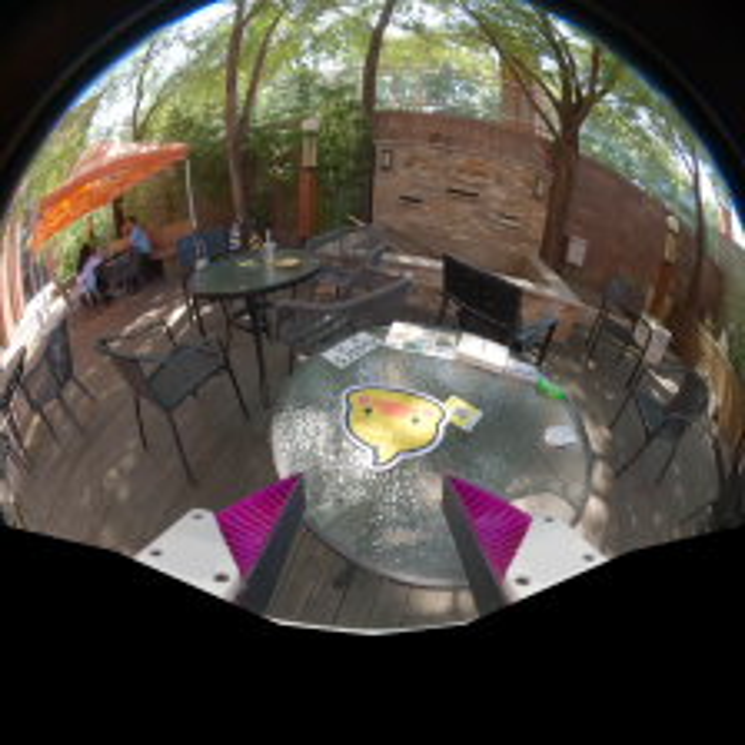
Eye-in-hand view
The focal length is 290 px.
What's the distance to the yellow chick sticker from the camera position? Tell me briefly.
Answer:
It's about 62.0 cm away.
